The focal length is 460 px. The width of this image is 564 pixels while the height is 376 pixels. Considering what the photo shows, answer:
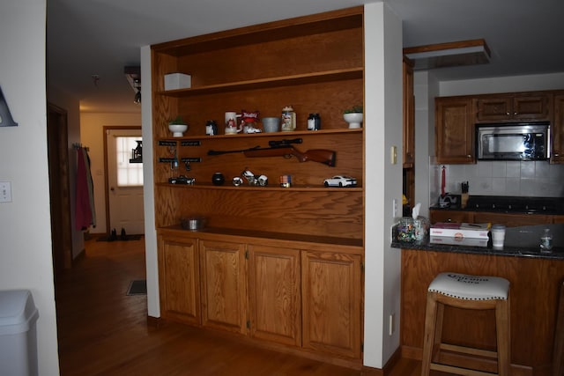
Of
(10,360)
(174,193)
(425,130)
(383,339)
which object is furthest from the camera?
(425,130)

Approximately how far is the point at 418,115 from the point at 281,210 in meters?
2.18

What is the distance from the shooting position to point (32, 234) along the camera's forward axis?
2480 mm

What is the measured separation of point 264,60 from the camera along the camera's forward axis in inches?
140

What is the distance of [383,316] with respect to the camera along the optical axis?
2883 mm

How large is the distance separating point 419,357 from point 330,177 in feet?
4.53

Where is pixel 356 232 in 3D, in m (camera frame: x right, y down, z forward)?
(0.52, 0.32, 3.22)

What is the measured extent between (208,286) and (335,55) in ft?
6.44

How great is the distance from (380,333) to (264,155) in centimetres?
152

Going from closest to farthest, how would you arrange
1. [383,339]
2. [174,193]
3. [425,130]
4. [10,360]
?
[10,360] < [383,339] < [174,193] < [425,130]

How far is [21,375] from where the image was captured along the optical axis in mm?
2195

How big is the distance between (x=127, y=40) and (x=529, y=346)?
3.50 metres

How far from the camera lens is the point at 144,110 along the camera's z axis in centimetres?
376

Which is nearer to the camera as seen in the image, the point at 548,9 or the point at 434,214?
the point at 548,9

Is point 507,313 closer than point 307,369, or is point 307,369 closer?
point 507,313

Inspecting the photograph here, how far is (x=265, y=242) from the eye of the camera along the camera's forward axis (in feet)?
10.7

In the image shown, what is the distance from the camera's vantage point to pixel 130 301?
450 cm

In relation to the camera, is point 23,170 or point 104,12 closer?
point 23,170

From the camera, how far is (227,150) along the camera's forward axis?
3.79m

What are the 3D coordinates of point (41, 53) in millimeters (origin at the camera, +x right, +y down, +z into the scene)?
(-1285, -722, 2461)

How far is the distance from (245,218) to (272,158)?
54cm

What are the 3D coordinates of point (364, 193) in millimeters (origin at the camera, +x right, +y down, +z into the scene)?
(516, 33, 2877)

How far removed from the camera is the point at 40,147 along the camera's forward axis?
246 centimetres
